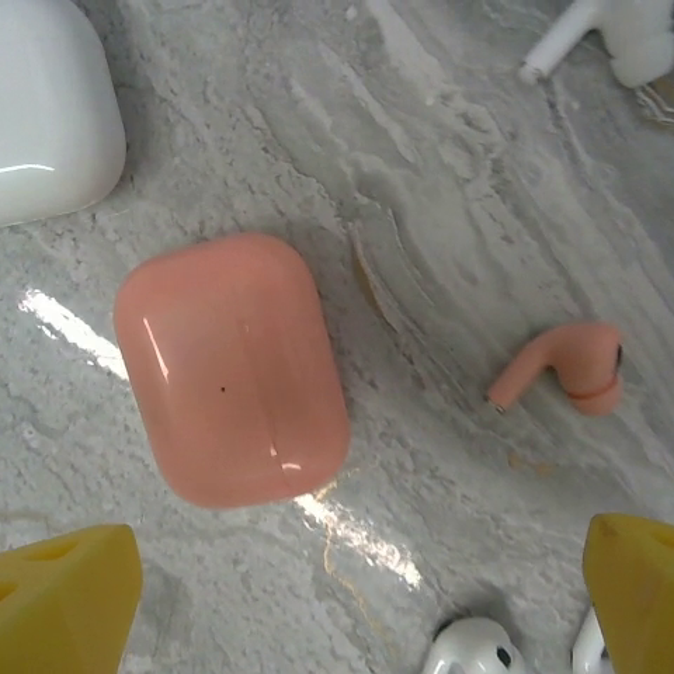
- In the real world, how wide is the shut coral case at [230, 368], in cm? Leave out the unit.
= 4.4
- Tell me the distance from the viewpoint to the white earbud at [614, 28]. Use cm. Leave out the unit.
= 11.1
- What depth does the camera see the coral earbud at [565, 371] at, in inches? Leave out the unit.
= 4.9
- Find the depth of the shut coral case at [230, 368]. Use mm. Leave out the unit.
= 116
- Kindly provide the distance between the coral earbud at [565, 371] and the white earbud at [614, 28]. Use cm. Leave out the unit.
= 7.2
